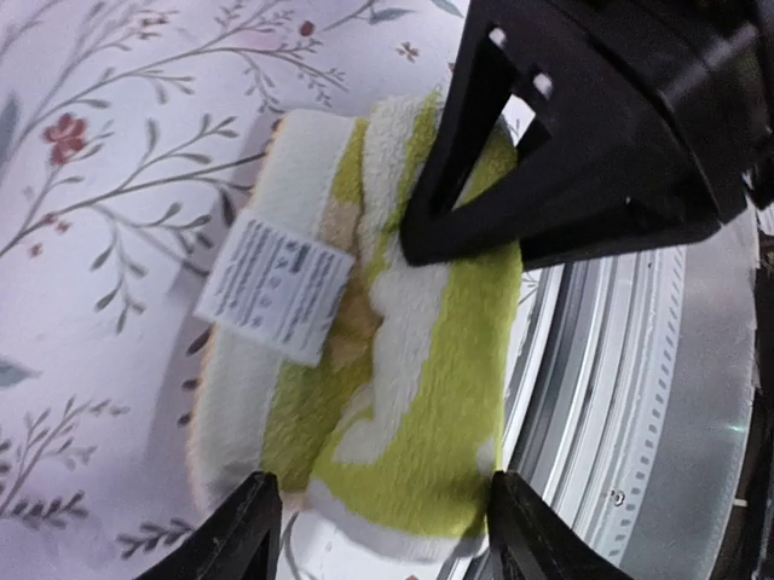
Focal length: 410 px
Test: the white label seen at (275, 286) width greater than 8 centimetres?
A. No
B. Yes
A. No
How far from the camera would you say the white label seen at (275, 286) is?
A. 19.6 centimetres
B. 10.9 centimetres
B. 10.9 centimetres
